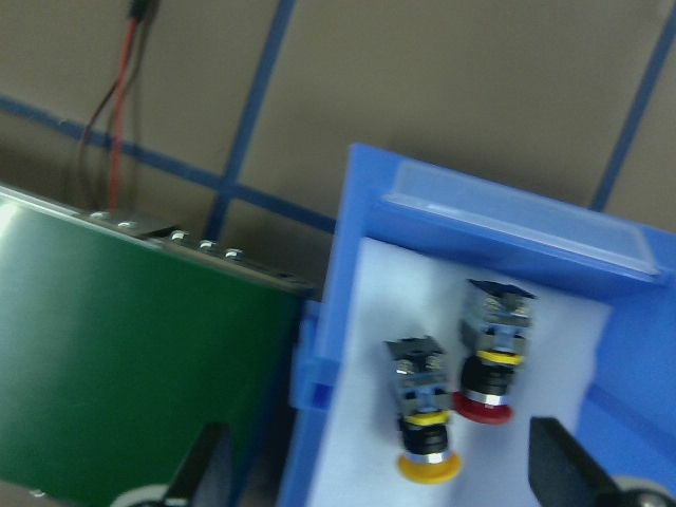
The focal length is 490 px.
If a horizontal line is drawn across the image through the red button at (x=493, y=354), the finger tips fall below it.
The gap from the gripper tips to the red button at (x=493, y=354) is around 0.14 meters.
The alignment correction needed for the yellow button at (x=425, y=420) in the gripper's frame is 0.03 meters to the right and 0.04 meters down.
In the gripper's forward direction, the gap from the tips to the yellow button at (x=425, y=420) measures 0.11 meters.
